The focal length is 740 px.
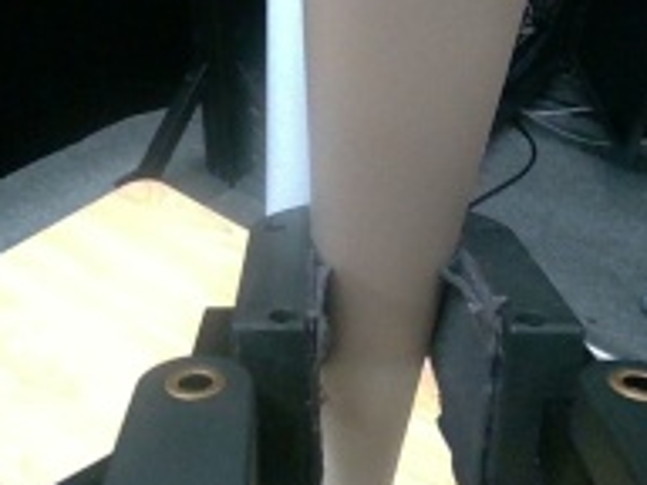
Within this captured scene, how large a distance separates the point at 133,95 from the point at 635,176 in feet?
3.92

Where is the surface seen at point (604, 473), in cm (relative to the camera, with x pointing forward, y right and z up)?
(6.4, 2.4, -2.0)

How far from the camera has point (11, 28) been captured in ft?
4.42

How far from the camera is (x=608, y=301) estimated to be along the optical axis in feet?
4.68

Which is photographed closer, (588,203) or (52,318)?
(52,318)

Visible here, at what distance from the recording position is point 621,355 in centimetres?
131.7

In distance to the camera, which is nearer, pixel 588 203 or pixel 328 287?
pixel 328 287

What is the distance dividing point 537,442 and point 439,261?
0.075ft

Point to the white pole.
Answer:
[284,1]

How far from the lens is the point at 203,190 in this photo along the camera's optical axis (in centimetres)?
167.0

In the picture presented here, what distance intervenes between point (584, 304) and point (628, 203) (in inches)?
15.31

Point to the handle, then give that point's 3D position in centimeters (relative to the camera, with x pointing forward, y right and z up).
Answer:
(422, 38), at (6.8, 0.9, 1.9)

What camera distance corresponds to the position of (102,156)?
1.67 metres

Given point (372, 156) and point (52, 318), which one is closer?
point (372, 156)

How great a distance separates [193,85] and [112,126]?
31.1 centimetres

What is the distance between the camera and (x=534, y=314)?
7.7 centimetres

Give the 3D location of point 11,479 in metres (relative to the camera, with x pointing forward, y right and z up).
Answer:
(0.414, -0.179, -0.136)

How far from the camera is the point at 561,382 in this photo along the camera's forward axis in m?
0.08

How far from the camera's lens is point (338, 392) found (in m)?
0.10
